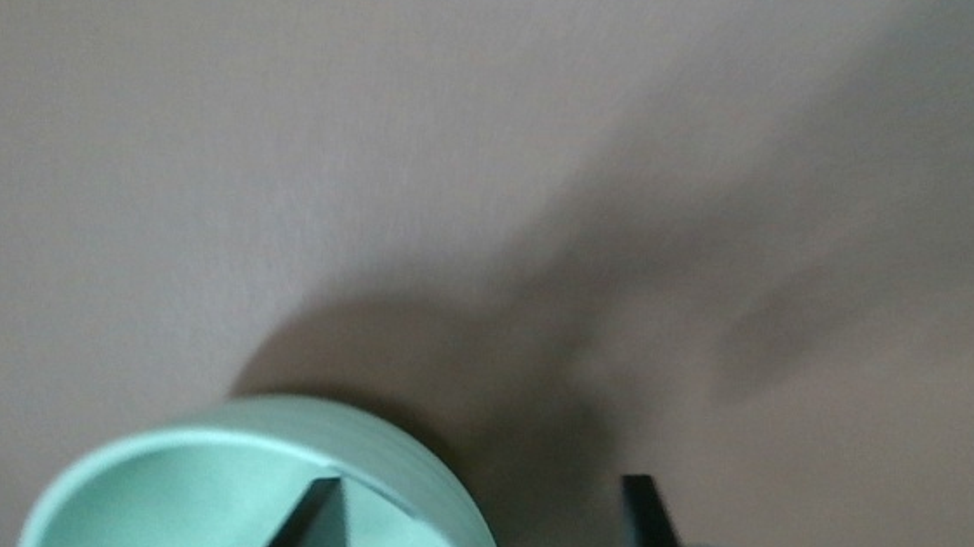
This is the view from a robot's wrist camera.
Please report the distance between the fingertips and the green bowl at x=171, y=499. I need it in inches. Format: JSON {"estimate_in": 3.6}
